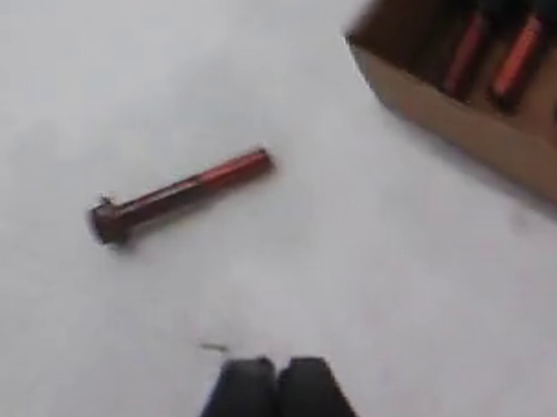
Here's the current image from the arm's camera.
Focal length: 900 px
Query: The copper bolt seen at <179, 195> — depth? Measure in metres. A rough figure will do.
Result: 0.33
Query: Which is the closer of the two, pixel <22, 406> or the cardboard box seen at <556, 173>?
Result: cardboard box seen at <556, 173>
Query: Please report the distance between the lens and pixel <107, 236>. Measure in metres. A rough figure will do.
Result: 0.34
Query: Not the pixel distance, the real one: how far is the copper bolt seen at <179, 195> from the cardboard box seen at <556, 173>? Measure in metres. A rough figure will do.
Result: 0.14
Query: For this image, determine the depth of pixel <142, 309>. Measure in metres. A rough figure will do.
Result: 0.33
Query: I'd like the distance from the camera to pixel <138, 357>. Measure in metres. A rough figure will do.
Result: 0.33
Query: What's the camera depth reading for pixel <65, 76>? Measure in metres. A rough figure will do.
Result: 0.36
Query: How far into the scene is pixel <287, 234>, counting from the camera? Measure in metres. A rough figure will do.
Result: 0.33
